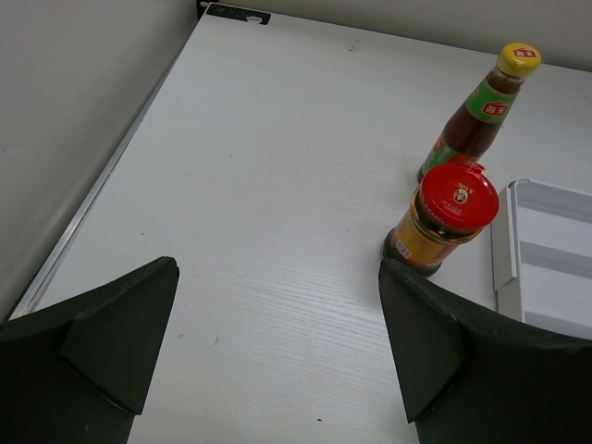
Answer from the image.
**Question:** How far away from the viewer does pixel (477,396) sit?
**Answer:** Approximately 7 cm.

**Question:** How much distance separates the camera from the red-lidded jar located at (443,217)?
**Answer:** It's 29 cm away.

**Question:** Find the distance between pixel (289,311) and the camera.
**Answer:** I'd estimate 38 cm.

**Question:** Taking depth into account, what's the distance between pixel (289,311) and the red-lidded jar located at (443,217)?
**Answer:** Close to 18 cm.

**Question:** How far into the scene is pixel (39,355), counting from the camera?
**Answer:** 7 cm from the camera.

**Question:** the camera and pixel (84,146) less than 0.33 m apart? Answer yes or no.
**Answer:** No

